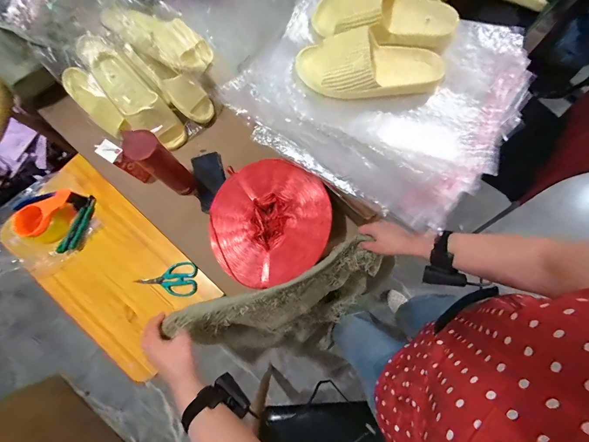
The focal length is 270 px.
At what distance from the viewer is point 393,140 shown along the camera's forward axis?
0.435 metres

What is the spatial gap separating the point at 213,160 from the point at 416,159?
0.561 metres

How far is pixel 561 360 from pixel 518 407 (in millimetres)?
50

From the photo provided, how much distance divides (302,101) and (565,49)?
1390 millimetres

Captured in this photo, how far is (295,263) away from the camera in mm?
585

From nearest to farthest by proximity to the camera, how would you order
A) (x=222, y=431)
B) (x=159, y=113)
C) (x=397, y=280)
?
(x=222, y=431)
(x=159, y=113)
(x=397, y=280)

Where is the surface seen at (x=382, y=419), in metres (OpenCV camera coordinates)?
(0.164, 0.371, 0.513)

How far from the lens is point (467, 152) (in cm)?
43.8

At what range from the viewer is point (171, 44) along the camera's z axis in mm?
676

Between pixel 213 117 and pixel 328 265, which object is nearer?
pixel 328 265

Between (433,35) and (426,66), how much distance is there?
0.217 ft

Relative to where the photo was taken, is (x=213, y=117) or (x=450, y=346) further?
(x=213, y=117)

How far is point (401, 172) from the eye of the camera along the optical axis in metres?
0.446

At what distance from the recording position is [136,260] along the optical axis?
2.432 ft

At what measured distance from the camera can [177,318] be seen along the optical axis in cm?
51.7

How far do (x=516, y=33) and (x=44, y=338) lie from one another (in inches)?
86.57

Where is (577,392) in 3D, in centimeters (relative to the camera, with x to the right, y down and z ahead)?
(19.8, 12.0, 19.3)

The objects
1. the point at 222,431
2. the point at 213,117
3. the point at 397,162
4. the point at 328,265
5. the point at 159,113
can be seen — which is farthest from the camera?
the point at 213,117

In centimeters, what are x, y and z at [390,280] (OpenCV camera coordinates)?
(48.6, 30.5, 139.7)

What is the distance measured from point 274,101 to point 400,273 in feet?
3.887

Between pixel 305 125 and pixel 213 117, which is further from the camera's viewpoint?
pixel 213 117

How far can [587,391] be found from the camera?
0.188 metres

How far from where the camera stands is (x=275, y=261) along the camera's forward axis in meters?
0.583
